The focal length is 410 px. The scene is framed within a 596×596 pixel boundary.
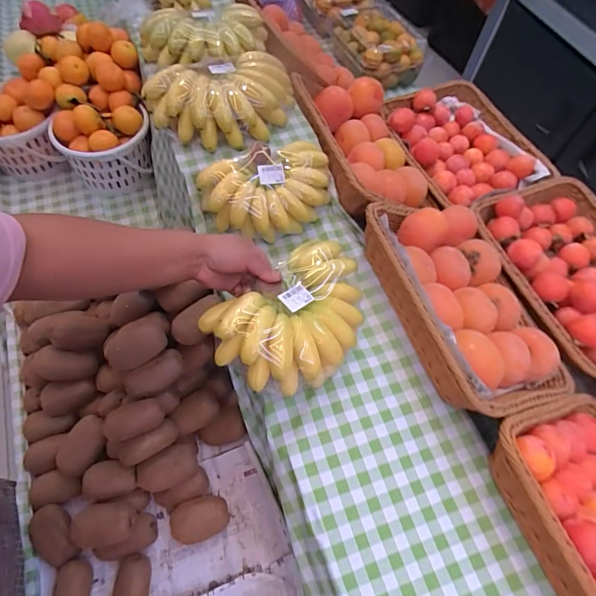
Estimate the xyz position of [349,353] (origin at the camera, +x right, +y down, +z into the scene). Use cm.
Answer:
(7.0, 7.5, 56.6)

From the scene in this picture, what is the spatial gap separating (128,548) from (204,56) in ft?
2.251

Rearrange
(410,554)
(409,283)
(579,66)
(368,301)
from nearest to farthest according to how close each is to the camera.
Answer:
(410,554) → (409,283) → (368,301) → (579,66)

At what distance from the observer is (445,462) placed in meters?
0.510

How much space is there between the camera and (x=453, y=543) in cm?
46.8

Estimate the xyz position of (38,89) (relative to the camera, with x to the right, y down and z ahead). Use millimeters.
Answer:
(-415, -333, 640)

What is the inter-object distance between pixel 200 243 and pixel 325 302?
0.547ft

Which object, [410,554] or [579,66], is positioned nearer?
[410,554]

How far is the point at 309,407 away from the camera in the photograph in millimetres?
528

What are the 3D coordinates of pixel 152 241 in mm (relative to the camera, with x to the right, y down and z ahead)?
(-154, -59, 429)

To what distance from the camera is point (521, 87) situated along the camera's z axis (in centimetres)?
130.5

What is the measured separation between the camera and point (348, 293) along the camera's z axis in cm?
53.9

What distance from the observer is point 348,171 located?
610 millimetres

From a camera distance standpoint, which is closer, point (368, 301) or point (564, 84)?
point (368, 301)

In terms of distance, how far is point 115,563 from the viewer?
56.2cm

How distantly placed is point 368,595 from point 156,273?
0.409m

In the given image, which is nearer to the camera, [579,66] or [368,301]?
[368,301]

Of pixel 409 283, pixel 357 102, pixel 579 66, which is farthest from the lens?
pixel 579 66

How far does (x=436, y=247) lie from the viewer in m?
0.630

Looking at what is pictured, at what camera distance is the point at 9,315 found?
0.673 m

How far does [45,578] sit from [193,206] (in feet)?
1.783

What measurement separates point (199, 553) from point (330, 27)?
3.019 ft

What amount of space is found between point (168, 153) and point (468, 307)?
50.0cm
